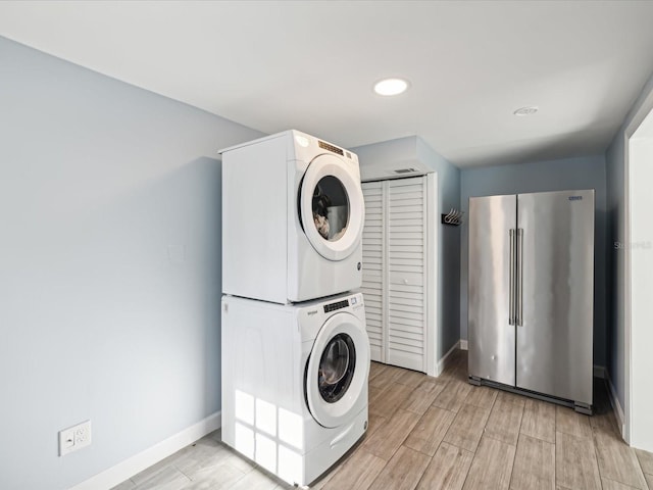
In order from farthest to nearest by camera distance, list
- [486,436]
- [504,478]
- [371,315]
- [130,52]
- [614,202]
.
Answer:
[371,315] → [614,202] → [486,436] → [504,478] → [130,52]

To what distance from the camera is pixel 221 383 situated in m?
2.10

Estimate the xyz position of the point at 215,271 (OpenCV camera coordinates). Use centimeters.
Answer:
(-76, 18, 224)

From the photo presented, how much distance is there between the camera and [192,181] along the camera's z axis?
2100 mm

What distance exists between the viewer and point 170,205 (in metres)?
1.99

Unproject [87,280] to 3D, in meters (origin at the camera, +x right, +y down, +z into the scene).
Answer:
(-1.19, 0.18, 1.62)

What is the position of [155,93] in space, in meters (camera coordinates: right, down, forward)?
(-1.00, -0.88, 1.89)

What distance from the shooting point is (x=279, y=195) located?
1717 mm

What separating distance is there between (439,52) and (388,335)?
8.53 ft

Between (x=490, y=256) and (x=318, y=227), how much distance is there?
69.0 inches

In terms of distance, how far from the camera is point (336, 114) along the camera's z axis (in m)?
2.20

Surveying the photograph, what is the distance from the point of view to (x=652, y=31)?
130 cm

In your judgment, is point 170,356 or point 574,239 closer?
point 170,356

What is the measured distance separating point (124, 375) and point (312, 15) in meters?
1.97

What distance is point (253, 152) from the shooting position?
1855mm

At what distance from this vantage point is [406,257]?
3201 mm

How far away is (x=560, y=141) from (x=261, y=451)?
127 inches

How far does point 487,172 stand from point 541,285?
5.41ft

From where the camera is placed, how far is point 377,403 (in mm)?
2588

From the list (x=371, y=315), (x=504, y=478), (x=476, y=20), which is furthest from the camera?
(x=371, y=315)

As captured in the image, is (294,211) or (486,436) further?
(486,436)

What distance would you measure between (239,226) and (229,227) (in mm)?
111

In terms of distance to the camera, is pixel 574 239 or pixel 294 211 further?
pixel 574 239
